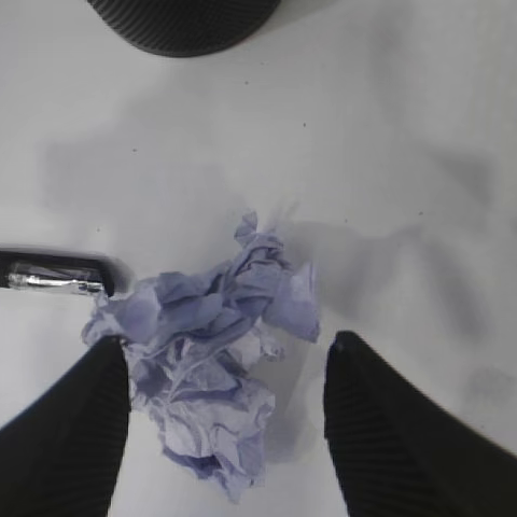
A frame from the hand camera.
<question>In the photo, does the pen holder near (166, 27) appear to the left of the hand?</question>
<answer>yes</answer>
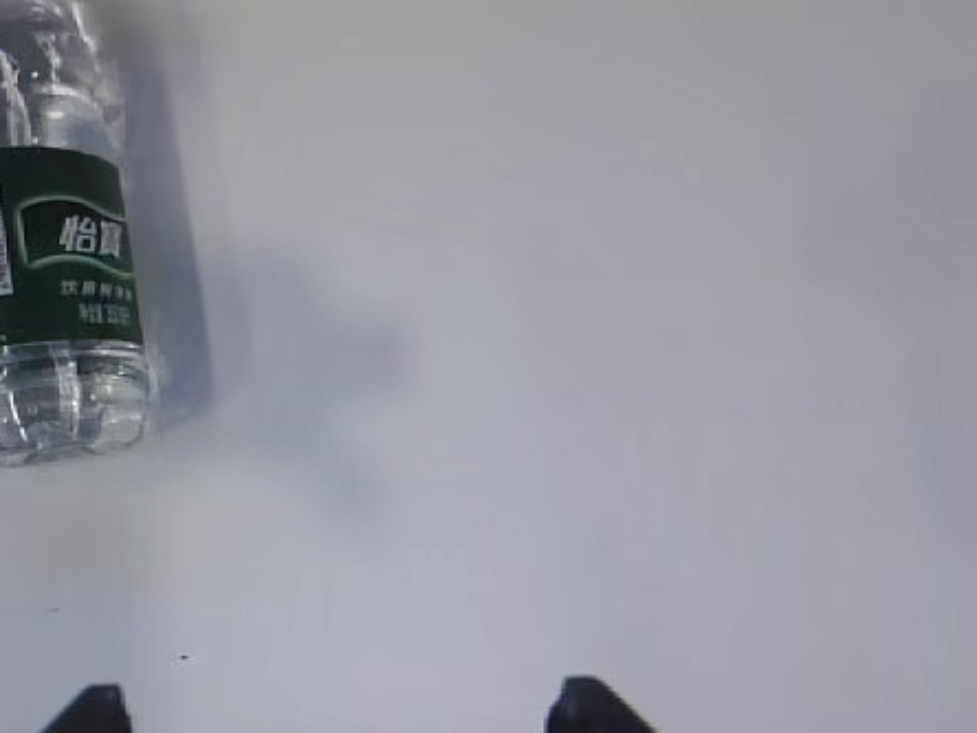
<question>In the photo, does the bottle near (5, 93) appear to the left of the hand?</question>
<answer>yes</answer>
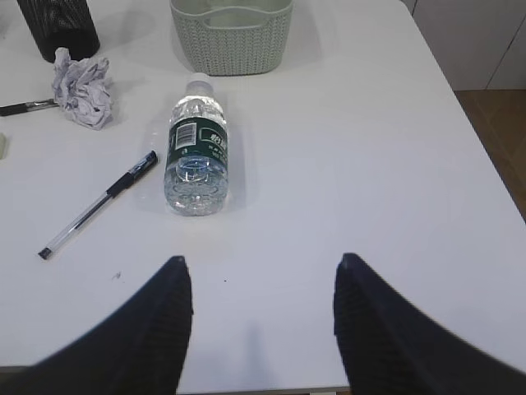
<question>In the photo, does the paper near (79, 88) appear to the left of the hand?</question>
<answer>yes</answer>
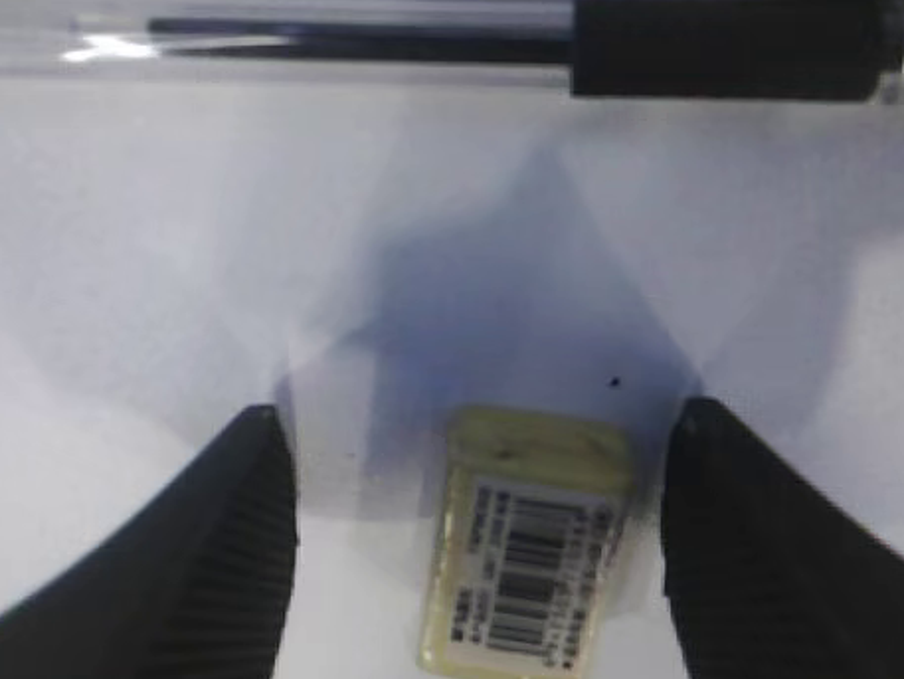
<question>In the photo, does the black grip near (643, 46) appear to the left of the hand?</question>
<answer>no</answer>
